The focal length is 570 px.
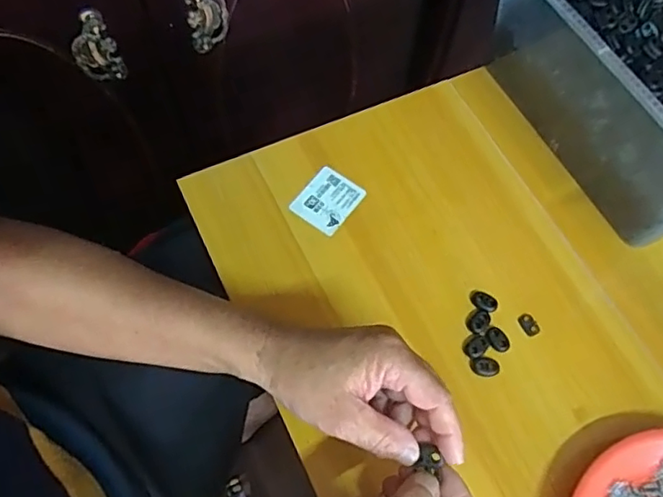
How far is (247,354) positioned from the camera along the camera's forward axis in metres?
0.36

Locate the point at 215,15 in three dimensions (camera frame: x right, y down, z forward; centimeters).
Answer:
(-11.9, -23.9, 58.4)

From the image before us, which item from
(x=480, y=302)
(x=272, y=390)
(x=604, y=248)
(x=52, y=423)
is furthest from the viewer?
(x=604, y=248)

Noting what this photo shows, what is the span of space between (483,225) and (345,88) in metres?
0.32

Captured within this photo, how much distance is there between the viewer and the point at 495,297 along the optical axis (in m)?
0.49

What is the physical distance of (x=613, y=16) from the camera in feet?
1.77

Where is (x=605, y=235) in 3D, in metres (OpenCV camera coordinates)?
(0.261, -0.012, 0.542)

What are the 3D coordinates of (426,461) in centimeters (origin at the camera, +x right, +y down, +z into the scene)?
(6.2, 13.8, 37.0)

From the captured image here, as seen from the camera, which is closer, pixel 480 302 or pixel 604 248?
pixel 480 302

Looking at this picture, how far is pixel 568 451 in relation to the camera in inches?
17.43

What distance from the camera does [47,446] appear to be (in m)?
0.38

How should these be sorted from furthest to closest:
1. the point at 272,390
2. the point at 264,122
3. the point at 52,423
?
1. the point at 264,122
2. the point at 52,423
3. the point at 272,390

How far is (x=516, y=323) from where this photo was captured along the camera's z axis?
0.48 metres

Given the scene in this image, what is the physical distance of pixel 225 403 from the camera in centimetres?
48.7

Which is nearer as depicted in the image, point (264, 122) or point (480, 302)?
point (480, 302)

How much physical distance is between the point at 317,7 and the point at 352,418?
47.6 centimetres

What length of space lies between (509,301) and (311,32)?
0.39m

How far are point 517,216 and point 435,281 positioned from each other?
11.1cm

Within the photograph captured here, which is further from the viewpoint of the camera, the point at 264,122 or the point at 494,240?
the point at 264,122

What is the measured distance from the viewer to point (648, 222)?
1.592 feet

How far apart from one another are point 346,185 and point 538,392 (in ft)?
0.81

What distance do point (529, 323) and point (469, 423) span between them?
0.330 feet

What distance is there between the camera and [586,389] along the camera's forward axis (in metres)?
0.47
